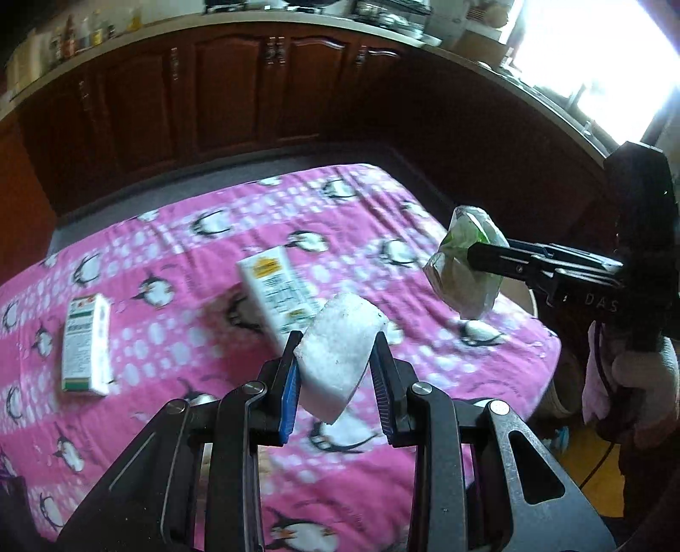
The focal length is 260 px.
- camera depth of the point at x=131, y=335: 20.5cm
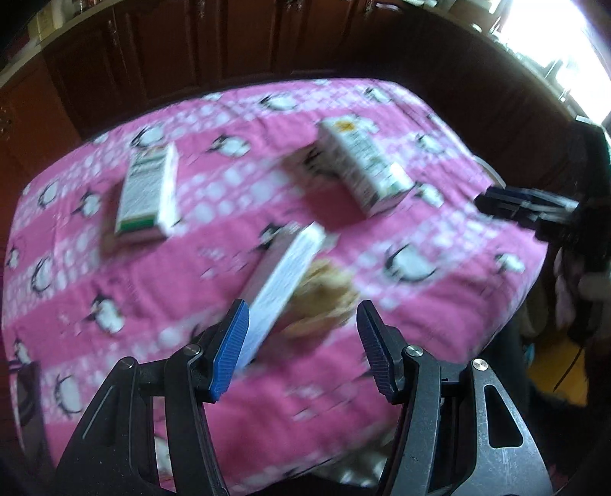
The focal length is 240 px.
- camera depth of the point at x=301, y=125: 28.0cm
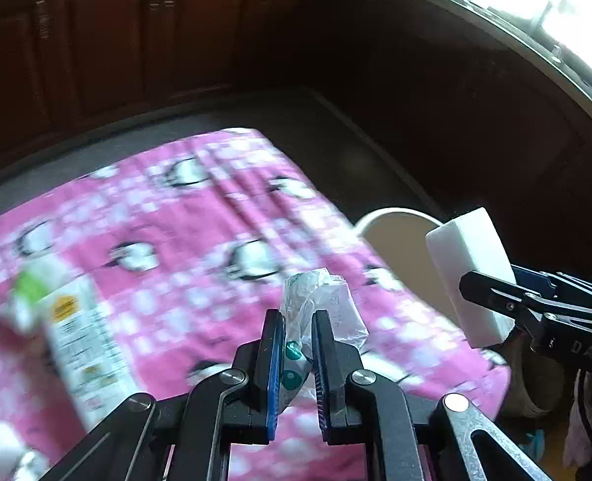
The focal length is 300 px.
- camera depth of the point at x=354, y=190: 116.6cm
